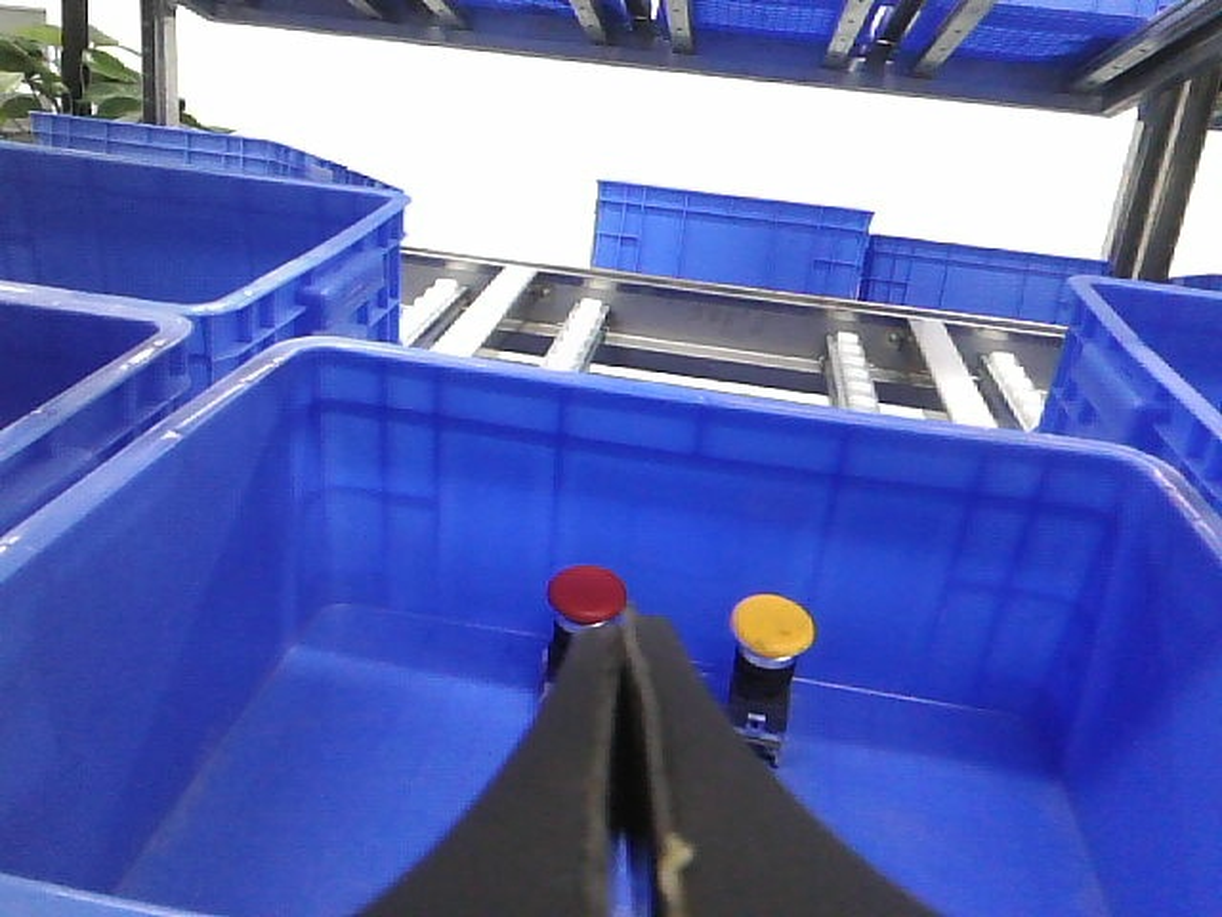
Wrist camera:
The estimated width of the yellow cap at <774, 625> is 0.037 meters.
